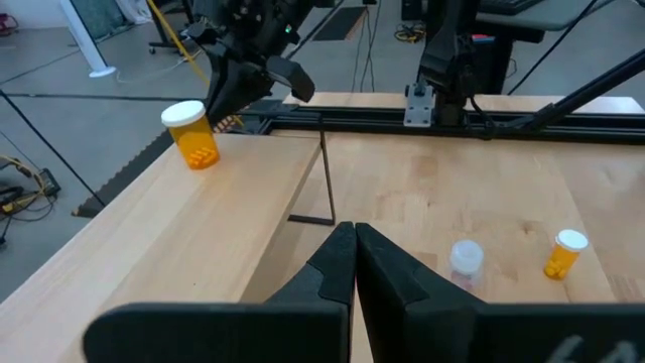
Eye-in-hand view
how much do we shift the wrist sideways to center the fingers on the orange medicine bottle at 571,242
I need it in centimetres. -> Right 25.0 centimetres.
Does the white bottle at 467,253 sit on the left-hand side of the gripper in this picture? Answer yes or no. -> No.
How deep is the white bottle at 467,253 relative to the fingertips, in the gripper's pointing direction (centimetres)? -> Around 20.9 centimetres.
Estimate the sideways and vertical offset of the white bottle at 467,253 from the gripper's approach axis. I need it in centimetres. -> Right 14.2 centimetres and down 13.4 centimetres.
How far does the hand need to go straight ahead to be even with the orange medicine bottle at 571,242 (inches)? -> Around 8.1 inches.
